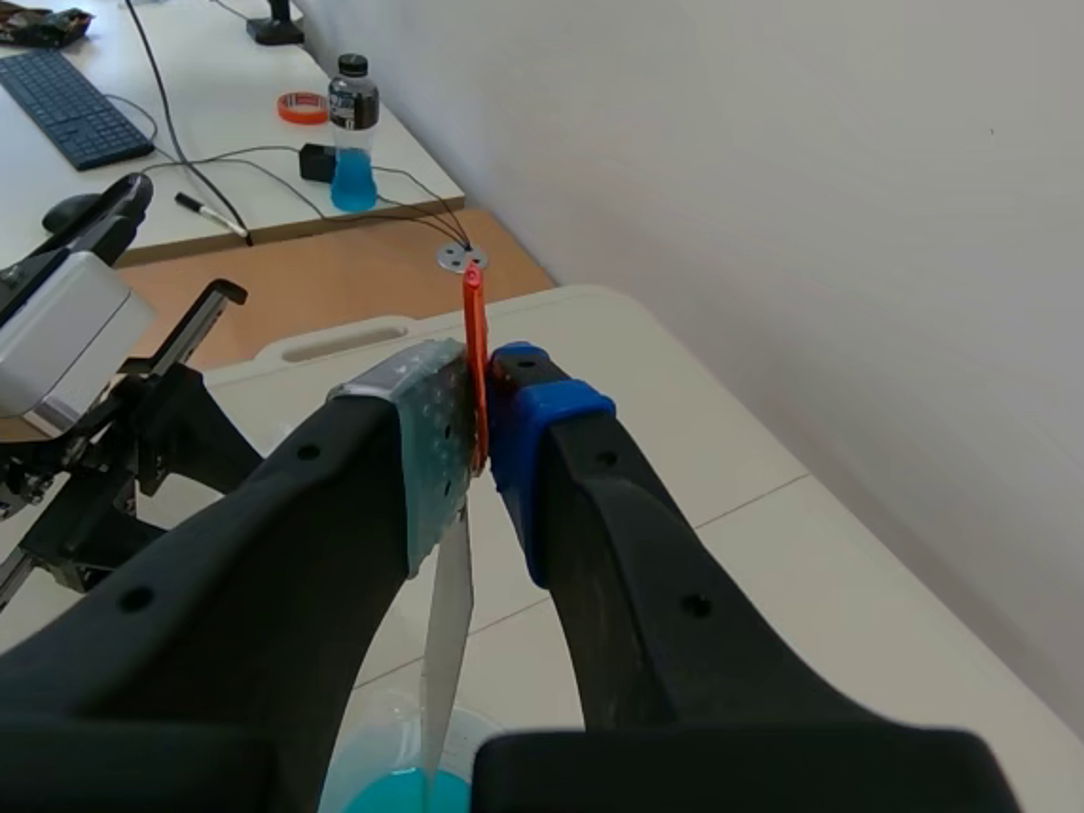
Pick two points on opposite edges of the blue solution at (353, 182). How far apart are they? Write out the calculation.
Real size ≈ 9.2 cm
Opposite edges: (353, 148), (353, 211)
Size in pixels = 211 - 148 = 63 px
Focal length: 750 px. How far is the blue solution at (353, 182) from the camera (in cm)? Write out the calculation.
Depth = focal length · real size / size in pixels = 750 · 9.2 / 63 = 109.5 cm
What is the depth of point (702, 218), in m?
0.823
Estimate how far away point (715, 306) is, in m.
0.840
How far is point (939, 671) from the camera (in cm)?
47.5
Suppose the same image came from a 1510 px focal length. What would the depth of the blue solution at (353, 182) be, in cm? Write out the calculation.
Depth = focal length · real size / size in pixels = 1510 · 9.2 / 63 = 220.5 cm
